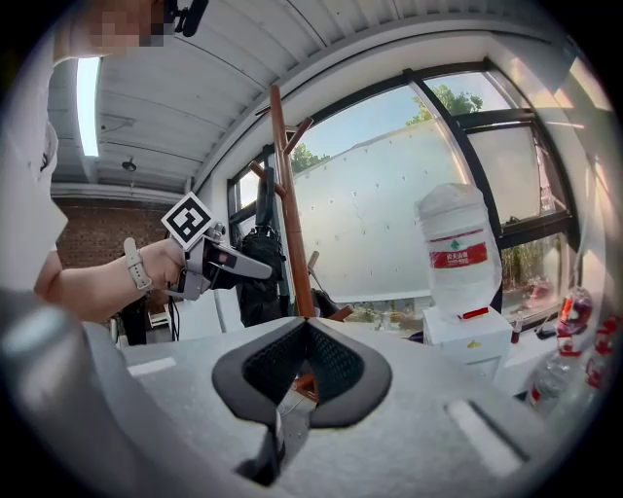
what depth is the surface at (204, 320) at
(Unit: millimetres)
It's about 1487 millimetres away.
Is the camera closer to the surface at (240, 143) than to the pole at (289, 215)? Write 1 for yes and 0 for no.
0
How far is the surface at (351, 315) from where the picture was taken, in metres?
1.158 metres, roughly.
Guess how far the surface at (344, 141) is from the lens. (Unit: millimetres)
Depth: 1122 millimetres.
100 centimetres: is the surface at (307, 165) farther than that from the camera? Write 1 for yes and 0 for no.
1
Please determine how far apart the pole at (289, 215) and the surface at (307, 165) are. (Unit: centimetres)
Somewhere around 130.3 centimetres.
